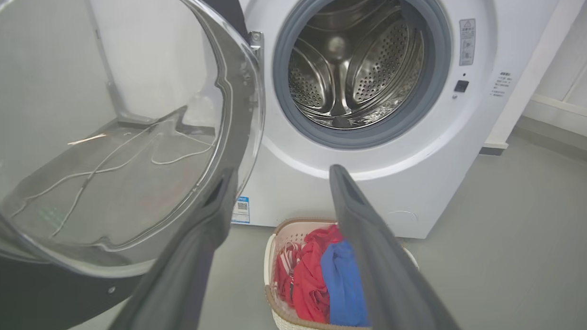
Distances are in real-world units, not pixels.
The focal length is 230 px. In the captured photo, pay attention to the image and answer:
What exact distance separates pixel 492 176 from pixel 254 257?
3.608 feet

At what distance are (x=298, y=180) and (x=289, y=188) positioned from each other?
36mm

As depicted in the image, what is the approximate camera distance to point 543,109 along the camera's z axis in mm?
1396

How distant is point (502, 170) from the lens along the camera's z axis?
3.509 ft

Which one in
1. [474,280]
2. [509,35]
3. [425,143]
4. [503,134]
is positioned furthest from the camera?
[503,134]

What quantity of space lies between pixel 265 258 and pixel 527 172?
1.336 m

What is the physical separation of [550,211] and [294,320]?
111.2 cm

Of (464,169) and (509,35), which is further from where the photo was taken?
(464,169)

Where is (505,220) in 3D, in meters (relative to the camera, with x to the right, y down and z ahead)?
(0.768, 0.202, 0.821)

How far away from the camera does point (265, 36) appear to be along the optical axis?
0.423 metres

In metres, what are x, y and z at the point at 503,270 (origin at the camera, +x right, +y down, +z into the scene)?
(0.610, 0.309, 0.659)

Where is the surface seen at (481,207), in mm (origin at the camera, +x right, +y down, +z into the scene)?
(713, 163, 870)

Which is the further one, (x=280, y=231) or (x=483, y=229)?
(x=483, y=229)

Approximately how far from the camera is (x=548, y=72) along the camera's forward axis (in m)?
1.292

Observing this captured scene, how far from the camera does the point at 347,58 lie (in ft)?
2.570

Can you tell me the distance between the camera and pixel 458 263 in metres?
0.674

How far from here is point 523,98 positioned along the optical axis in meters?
1.063

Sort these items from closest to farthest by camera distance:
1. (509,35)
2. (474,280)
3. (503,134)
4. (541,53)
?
(509,35) → (474,280) → (541,53) → (503,134)

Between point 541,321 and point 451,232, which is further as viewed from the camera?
point 451,232

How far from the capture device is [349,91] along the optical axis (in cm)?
85.3

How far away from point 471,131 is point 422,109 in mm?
115

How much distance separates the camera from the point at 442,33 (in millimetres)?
398

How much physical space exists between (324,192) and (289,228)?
4.99 inches
